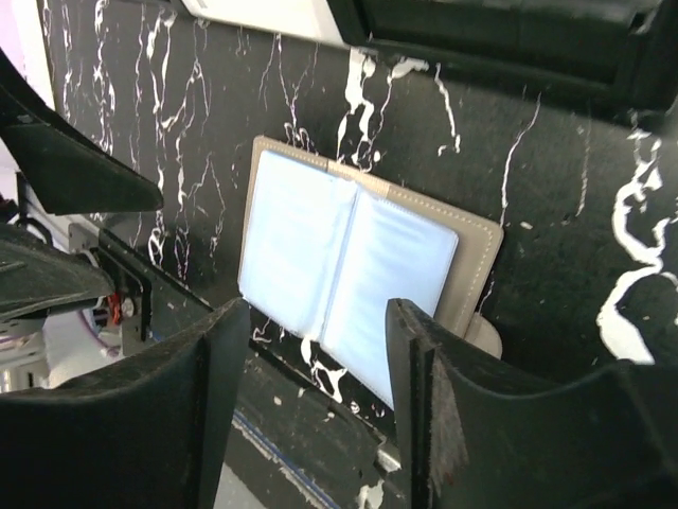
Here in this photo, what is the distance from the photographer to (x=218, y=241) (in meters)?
0.308

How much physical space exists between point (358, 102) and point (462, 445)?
7.10 inches

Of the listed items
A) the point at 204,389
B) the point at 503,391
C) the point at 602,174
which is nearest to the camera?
the point at 503,391

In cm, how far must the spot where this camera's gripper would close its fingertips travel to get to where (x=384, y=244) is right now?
6.3

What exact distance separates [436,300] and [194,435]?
4.56 inches

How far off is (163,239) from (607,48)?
1.124 feet

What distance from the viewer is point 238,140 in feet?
0.908

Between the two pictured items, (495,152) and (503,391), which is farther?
(495,152)

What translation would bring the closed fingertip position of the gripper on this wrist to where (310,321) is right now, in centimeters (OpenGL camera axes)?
(-0.8, -2.0, -9.0)

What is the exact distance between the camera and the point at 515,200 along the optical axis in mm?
168

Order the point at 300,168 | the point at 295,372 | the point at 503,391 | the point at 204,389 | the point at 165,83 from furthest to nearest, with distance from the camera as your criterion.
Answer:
the point at 165,83 > the point at 295,372 > the point at 300,168 > the point at 204,389 > the point at 503,391

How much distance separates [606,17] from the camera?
102 mm

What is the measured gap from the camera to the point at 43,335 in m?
0.691

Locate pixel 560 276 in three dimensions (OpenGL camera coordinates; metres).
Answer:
(0.086, -0.007, -0.160)

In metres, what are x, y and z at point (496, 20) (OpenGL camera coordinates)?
(0.046, 0.070, -0.122)

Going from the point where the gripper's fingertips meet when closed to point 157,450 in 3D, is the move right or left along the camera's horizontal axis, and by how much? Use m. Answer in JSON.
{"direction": "left", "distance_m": 0.024}

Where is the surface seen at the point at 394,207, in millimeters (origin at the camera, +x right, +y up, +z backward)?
(26, 24, -196)

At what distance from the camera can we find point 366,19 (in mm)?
158

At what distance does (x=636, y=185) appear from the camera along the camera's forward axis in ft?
0.462

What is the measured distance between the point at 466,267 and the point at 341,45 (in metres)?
0.128

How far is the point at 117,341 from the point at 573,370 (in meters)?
0.465

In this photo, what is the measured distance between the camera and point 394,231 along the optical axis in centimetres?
19.5

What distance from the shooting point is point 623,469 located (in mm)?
36

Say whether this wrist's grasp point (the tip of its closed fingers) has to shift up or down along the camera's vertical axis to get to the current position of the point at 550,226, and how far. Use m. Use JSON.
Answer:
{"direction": "up", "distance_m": 0.029}

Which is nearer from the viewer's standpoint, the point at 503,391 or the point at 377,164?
the point at 503,391

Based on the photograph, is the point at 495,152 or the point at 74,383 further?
the point at 495,152
